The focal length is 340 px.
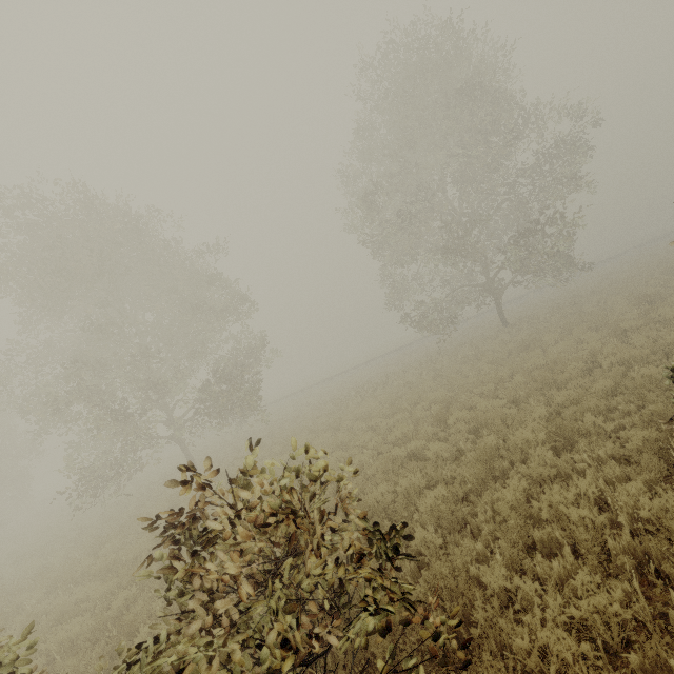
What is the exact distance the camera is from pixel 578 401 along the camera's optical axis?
7.84m

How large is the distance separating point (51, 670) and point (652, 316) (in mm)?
18473

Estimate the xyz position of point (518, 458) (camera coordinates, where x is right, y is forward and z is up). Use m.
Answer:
(3.66, 6.78, -2.45)

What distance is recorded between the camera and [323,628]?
2658 mm

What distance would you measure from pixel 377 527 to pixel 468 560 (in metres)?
2.80

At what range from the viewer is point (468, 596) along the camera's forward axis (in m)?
4.00

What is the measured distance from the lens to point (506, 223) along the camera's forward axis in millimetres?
23516

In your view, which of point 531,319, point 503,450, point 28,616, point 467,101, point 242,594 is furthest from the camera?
point 531,319

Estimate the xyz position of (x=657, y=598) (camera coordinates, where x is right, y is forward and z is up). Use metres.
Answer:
(3.41, 3.59, -2.79)

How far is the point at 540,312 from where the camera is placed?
70.1 feet

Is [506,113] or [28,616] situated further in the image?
[506,113]

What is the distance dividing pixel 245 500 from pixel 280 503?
0.72 meters

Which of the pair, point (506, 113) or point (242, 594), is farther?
point (506, 113)

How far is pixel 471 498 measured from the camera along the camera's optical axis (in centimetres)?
598

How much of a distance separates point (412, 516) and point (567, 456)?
307 centimetres

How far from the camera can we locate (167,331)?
2028 centimetres

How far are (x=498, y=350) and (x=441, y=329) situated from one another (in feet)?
19.1

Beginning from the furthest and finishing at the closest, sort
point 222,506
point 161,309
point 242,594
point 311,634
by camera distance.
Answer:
point 161,309 → point 222,506 → point 311,634 → point 242,594

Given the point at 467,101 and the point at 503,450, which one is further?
the point at 467,101

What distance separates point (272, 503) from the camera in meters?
2.56

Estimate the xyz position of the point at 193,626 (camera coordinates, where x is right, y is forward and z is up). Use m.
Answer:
(-1.12, 2.64, -2.26)

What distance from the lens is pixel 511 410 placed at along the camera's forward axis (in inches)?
353
